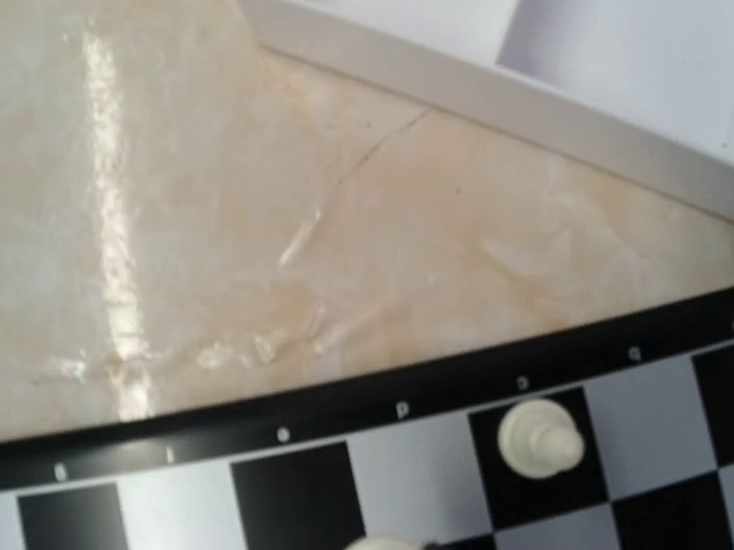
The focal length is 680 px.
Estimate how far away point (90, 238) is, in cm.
20.3
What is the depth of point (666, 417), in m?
0.169
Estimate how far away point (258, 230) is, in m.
0.202
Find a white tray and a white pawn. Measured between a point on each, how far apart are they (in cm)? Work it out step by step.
White tray: pixel (623, 39), depth ~ 21.1 cm
White pawn: pixel (541, 442), depth ~ 14.6 cm
Difference in the image plane ~ 11.9 cm
Depth difference = 21.1 - 14.6 = 6.5 cm
Distance = sqrt(difference in the image plane**2 + depth difference**2) = sqrt(11.9**2 + 6.5**2) = 13.6 cm
